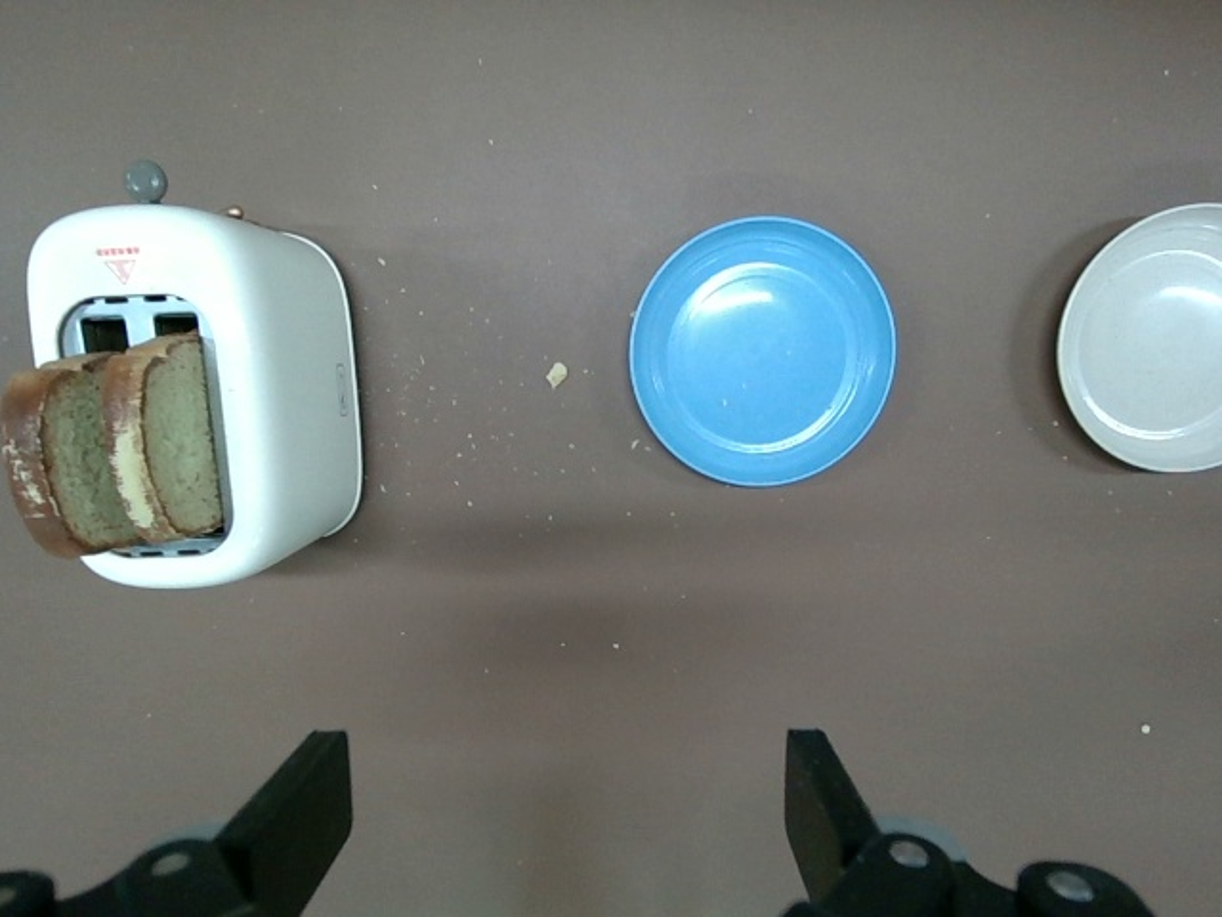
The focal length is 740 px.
closer: the white toaster or the blue plate: The white toaster.
the blue plate measured width: 20 cm.
real distance the blue plate @ (x=766, y=352) to the white toaster @ (x=289, y=421): 34 cm.
